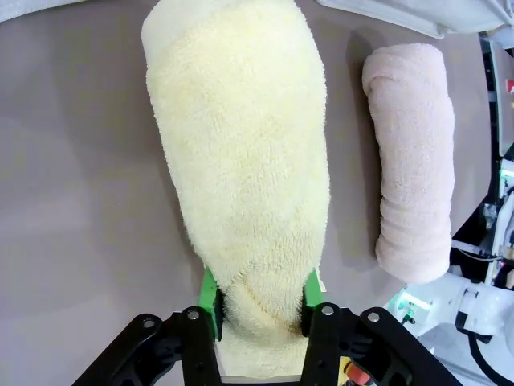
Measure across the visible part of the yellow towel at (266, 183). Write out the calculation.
Real span ≈ 6.3 cm
Endpoints: (176, 193), (328, 177)
Apparent span = √((328 - 176)² + (193 - 177)²) = 153 px
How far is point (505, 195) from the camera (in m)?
1.204
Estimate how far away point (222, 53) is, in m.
0.090
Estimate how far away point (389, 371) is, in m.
0.080
